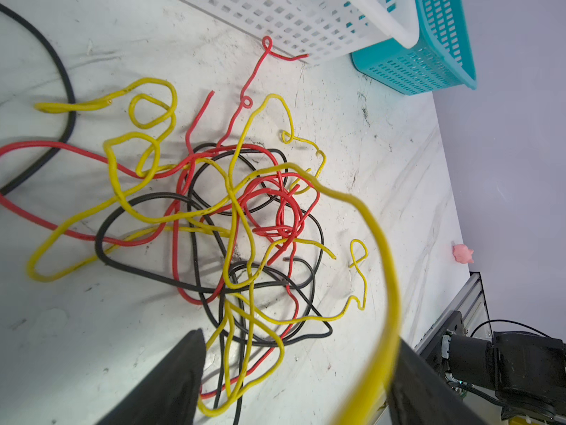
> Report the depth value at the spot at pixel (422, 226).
0.418m
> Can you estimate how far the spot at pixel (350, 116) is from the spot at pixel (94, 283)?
0.308m
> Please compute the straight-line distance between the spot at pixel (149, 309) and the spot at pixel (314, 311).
0.138m
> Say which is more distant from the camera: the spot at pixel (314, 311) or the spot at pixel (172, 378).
The spot at pixel (314, 311)
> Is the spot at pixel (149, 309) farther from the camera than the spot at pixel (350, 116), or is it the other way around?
The spot at pixel (350, 116)
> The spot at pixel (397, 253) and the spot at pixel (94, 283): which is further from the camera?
The spot at pixel (397, 253)
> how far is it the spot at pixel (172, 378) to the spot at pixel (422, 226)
0.448m
